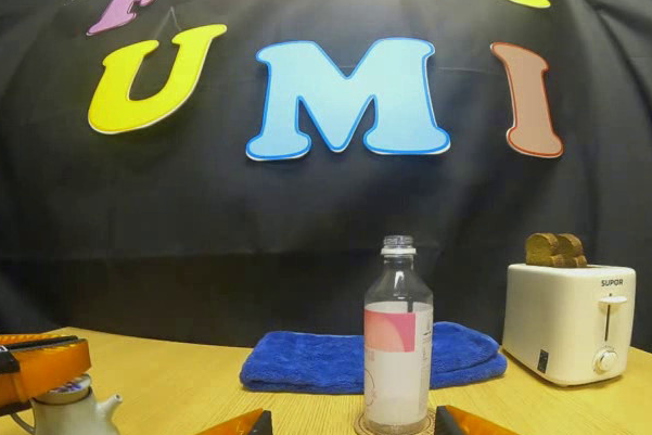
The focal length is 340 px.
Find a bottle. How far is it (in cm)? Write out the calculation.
Location: (399, 298)
Edges: (364, 335), (430, 336)
Size in the image = sqrt((430 - 364)^2 + (336 - 335)^2) = 66 px
Physical size ≈ 5.4 cm
Distance from the camera = focal length * physical size / size in the image = 340 * 5.4 / 66 = 27.8 cm
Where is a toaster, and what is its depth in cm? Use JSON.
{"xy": [569, 312], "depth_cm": 33.9}
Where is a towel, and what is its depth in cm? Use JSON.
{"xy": [298, 361], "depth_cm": 42.6}
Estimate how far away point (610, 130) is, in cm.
59.9
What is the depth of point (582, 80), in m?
0.591
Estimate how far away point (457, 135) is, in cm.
57.9
